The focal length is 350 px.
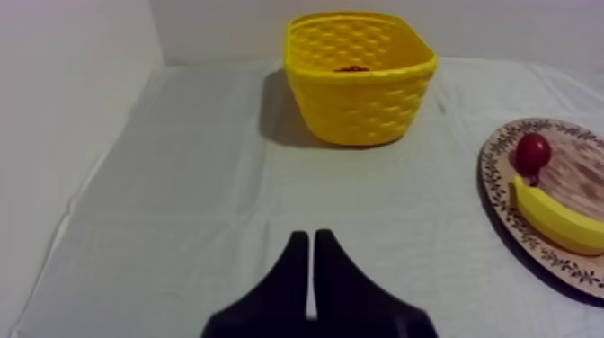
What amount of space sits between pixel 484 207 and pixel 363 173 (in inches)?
5.88

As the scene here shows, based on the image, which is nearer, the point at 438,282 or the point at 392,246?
the point at 438,282

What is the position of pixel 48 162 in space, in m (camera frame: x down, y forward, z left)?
(-0.012, 0.353, 0.320)

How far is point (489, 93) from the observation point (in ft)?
1.754

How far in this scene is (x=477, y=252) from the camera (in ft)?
1.028

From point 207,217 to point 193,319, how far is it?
0.403 feet

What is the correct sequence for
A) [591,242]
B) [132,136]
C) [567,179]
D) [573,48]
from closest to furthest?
1. [591,242]
2. [567,179]
3. [132,136]
4. [573,48]

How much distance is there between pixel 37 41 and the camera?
31.4 cm

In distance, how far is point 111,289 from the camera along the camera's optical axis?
30.6cm

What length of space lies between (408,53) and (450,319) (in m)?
0.383

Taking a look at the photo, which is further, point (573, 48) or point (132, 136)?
point (573, 48)

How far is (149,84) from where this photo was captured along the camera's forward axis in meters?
0.635

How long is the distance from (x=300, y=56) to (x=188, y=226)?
32.7 centimetres

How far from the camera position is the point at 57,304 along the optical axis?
0.288 meters

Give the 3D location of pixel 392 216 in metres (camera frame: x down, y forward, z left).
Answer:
(0.047, 0.360, -0.096)

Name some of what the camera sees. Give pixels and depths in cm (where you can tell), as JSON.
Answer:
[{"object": "small red fruit", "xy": [532, 153], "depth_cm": 36.1}, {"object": "board", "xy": [575, 172], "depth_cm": 37.6}, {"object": "grapes", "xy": [352, 69]}]

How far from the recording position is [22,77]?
0.296 metres

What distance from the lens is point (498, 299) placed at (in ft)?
0.885
